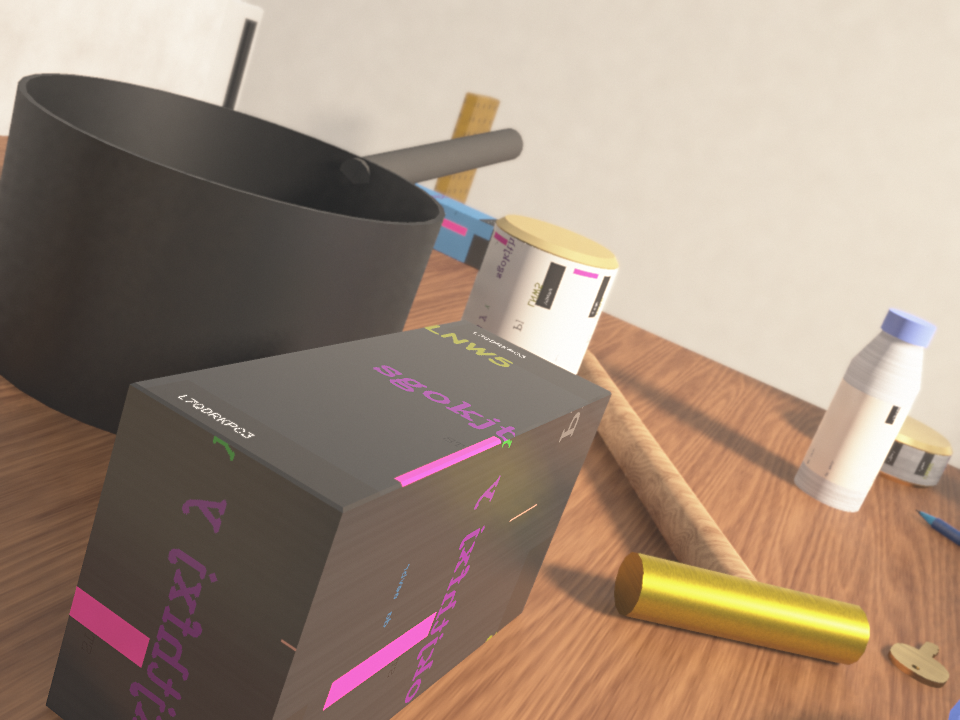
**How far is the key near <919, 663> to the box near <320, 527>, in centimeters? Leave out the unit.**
36.7

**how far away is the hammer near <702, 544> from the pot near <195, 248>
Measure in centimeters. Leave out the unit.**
26.0

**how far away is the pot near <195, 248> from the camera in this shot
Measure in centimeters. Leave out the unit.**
41.5

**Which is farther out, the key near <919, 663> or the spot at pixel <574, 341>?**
spot at pixel <574, 341>

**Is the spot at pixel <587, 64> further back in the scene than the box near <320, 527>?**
Yes.

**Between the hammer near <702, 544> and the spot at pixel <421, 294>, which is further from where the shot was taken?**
spot at pixel <421, 294>

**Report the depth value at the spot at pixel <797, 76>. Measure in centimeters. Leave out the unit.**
326.2

